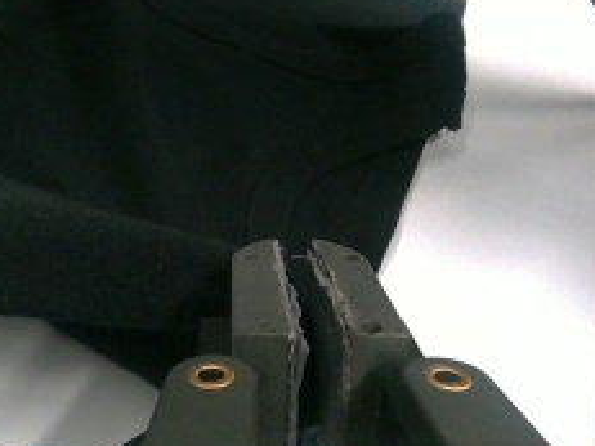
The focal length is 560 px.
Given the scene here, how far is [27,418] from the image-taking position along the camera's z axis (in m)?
0.150

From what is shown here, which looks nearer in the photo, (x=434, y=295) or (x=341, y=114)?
(x=434, y=295)

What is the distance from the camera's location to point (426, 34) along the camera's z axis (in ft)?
0.916

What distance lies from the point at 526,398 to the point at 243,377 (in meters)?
0.151

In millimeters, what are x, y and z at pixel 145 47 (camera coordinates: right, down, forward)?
(-70, -80, 256)

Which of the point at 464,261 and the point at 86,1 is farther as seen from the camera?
the point at 86,1

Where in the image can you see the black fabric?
[86, 253]

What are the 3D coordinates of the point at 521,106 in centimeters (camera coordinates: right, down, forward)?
(11.2, -5.8, 29.7)

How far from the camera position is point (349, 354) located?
83 mm

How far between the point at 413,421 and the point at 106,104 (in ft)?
0.652

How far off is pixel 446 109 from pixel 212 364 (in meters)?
0.219

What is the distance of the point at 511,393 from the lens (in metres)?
0.193

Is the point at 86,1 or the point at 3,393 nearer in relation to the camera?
the point at 3,393

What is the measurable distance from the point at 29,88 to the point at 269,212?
11.3 centimetres

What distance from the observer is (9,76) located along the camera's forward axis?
0.227 metres

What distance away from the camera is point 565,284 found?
229 mm

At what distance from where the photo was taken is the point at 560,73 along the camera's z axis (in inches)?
12.80

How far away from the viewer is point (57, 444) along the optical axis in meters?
0.148
